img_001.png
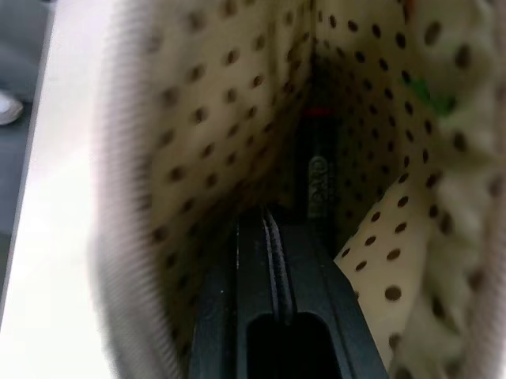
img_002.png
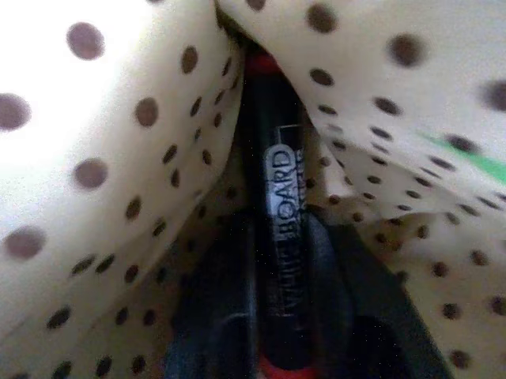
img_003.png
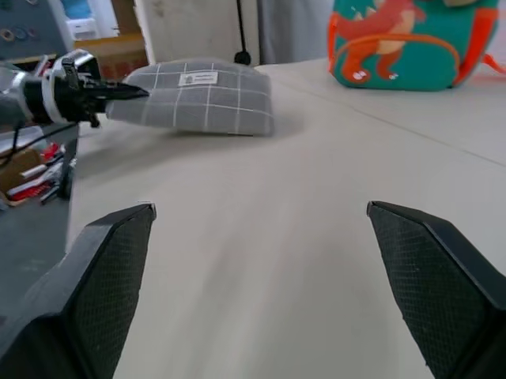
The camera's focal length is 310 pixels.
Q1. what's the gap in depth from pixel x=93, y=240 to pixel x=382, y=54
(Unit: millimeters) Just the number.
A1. 468

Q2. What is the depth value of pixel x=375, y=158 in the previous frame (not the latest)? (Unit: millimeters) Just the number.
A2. 88

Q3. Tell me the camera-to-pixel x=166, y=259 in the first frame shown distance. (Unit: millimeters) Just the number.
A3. 69

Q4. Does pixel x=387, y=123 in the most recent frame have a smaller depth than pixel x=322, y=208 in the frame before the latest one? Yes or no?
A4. No.

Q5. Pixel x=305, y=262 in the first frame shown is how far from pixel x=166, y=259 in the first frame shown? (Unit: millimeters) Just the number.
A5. 30

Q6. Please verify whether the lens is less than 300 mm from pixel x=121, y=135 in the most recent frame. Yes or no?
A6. No.

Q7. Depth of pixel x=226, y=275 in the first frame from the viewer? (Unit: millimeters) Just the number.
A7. 64

